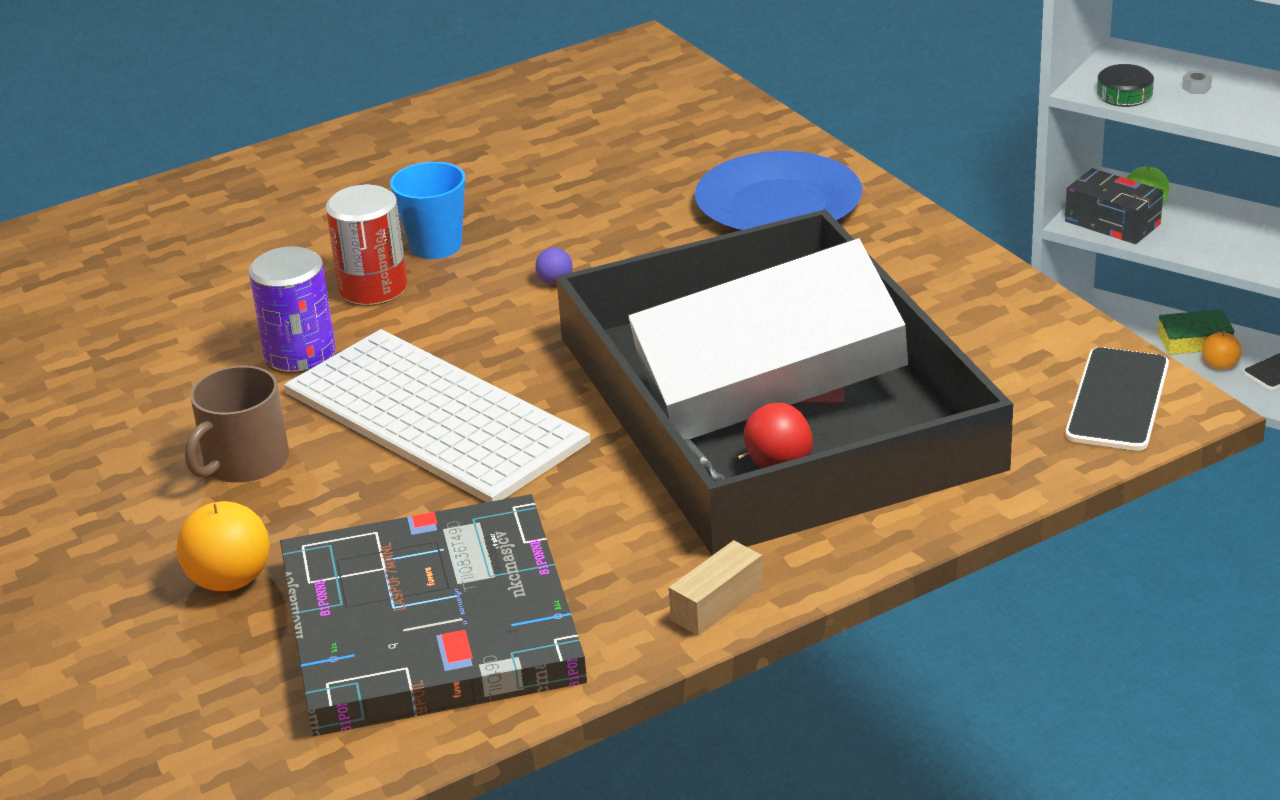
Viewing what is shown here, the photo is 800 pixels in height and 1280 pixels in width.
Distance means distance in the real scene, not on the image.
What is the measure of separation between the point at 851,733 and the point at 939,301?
0.915 meters

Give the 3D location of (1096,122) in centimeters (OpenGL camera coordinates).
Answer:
(75.0, 45.6, -374.5)

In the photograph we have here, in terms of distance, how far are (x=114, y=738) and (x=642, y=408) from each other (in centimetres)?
57.0

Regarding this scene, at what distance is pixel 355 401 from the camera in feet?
7.354

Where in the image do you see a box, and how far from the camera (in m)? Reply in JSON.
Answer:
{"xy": [769, 339], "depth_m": 2.149}

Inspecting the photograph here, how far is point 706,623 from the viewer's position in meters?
1.947

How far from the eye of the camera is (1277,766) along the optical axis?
2993mm

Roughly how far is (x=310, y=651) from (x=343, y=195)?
0.647 m

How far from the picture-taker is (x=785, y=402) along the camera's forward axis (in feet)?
7.116

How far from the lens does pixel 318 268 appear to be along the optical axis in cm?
228.0

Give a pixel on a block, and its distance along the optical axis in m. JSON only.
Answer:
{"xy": [716, 587], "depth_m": 1.940}

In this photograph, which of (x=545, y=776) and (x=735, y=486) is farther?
(x=545, y=776)

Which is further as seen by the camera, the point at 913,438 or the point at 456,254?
the point at 456,254

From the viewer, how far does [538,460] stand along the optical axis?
84.52 inches

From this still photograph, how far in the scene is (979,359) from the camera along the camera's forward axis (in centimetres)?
227.1

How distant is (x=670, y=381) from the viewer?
2.134 metres

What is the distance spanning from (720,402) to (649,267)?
24.5cm

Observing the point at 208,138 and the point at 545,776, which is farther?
the point at 208,138

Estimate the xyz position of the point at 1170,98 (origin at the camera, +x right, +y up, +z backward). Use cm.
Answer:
(81.5, 46.3, -350.3)
